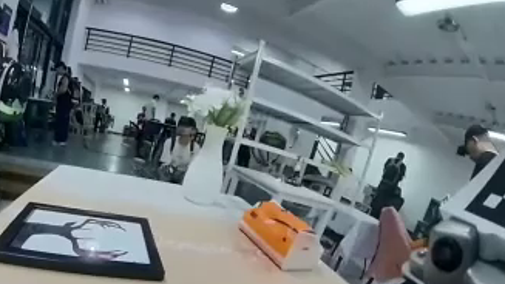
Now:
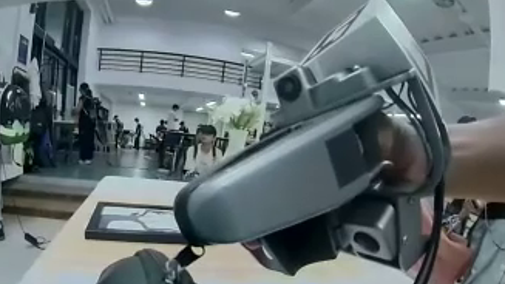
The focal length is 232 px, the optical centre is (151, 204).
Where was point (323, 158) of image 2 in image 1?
moved
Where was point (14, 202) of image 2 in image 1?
out of view
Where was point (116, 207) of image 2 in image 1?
[50, 212]
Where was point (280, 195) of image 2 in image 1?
moved
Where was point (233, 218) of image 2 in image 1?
moved
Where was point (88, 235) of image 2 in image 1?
out of view
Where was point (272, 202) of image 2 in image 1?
moved
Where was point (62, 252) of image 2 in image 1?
out of view
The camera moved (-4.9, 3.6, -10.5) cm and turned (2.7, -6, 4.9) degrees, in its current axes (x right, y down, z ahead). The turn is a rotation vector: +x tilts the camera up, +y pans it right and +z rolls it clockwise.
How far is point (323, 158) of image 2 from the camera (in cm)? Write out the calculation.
Same point in image 1: it moved, so can't triangulate
Depth ~ 6.8 cm
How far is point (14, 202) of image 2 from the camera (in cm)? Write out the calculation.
Same point in image 1: out of view, so can't triangulate
Depth ~ 238.0 cm
